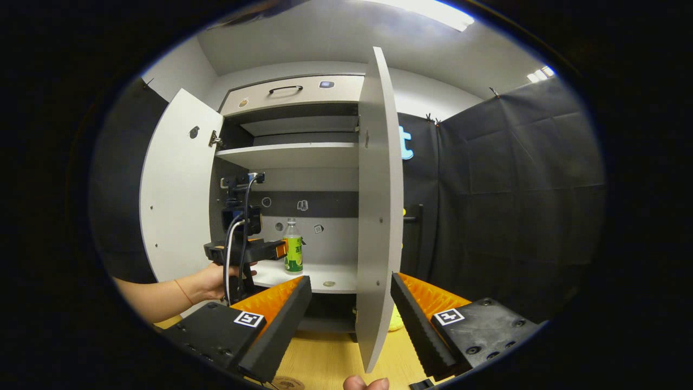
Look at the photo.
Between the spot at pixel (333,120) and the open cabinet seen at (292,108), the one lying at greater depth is the spot at pixel (333,120).
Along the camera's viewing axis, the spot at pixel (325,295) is twenty-six inches out.
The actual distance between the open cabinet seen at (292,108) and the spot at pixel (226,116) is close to ten inches.
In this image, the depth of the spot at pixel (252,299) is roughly three inches.
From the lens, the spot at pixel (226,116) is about sixteen inches away.
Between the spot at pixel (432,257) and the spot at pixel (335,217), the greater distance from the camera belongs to the spot at pixel (432,257).
